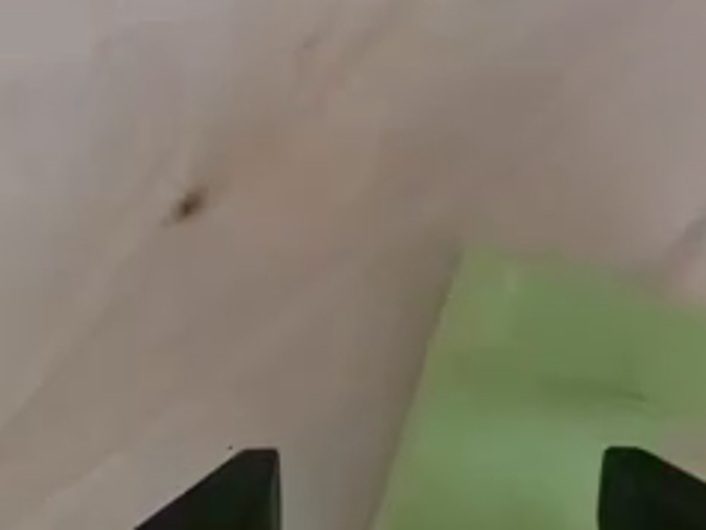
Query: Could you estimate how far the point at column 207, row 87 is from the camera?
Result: Its depth is about 125 mm.
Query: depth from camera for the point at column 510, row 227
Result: The depth is 132 mm.
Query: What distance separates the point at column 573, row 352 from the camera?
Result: 128 mm.
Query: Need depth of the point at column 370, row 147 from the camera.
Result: 128 mm, roughly.
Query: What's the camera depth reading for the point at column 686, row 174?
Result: The depth is 133 mm.
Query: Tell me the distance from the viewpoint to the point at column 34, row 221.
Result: Close to 126 mm.
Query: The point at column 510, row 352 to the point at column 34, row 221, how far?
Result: Straight line: 65 mm.
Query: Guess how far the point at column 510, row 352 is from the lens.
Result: About 127 mm.
